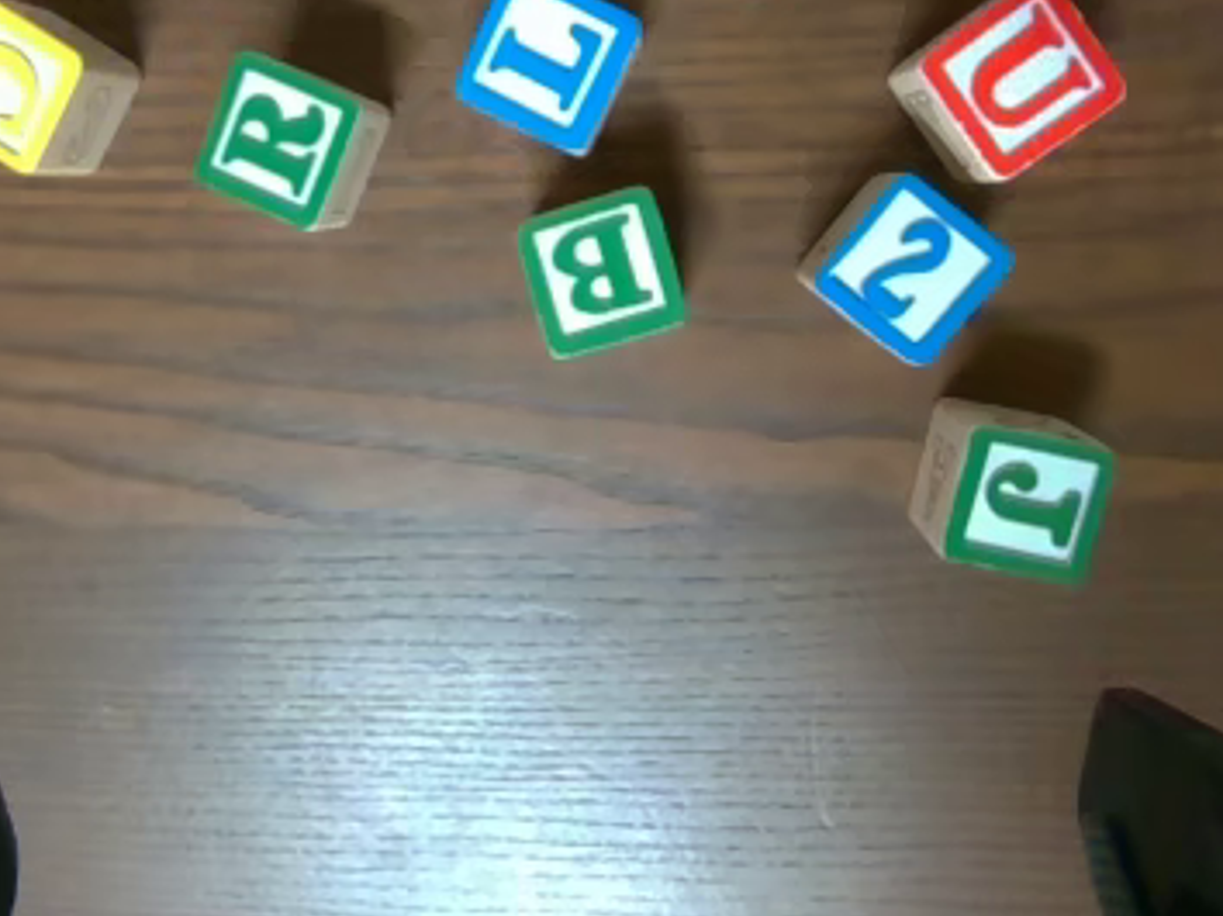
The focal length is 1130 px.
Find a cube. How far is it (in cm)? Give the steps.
Pixel: (1013, 81)
Edges: (964, 19), (1055, 149)
Size in pixels = sqrt((1055 - 964)^2 + (149 - 19)^2) = 159 px
Physical size ≈ 3.2 cm
Depth = focal length * physical size / size in pixels = 1130 * 3.2 / 159 = 22.7 cm
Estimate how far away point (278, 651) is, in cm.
29.5
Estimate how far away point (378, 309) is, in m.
0.274
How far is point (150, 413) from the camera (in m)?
0.286
